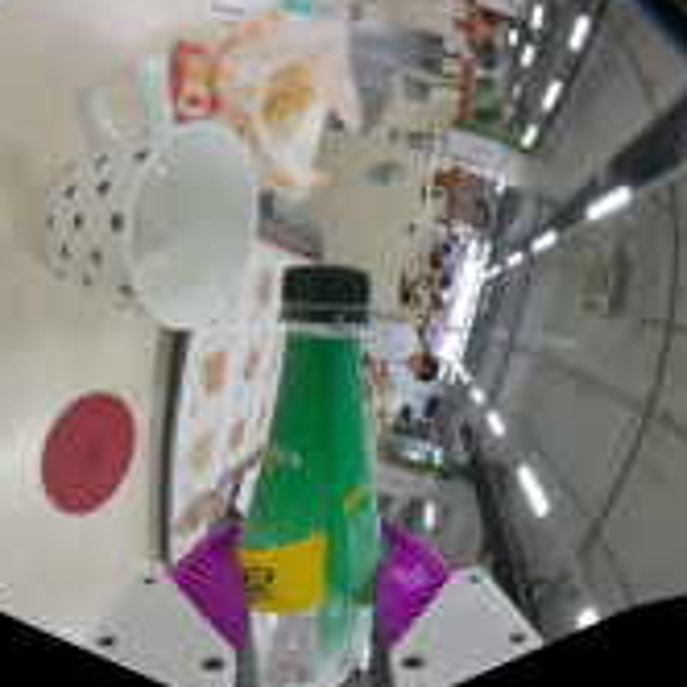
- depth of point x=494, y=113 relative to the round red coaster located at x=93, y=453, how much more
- 5.379 m
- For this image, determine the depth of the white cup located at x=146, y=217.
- 0.171 m
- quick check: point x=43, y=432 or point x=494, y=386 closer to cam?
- point x=43, y=432
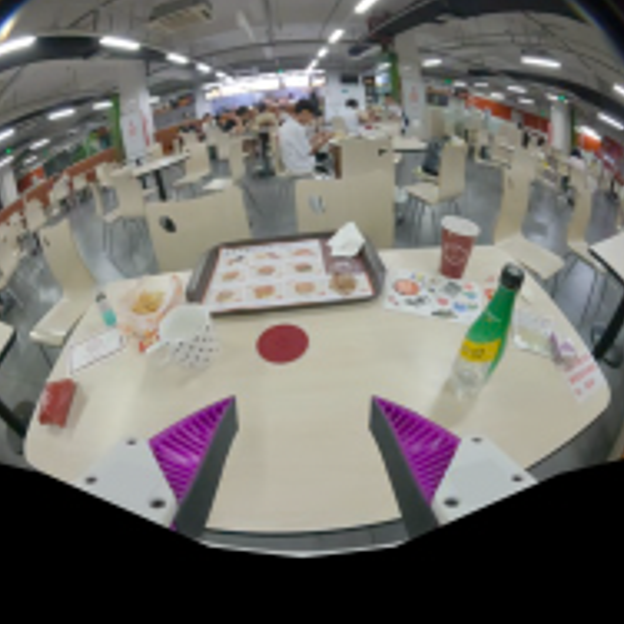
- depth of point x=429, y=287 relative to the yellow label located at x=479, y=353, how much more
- 0.265 m
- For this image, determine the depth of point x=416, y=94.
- 4.777 m
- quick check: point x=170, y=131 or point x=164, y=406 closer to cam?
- point x=164, y=406
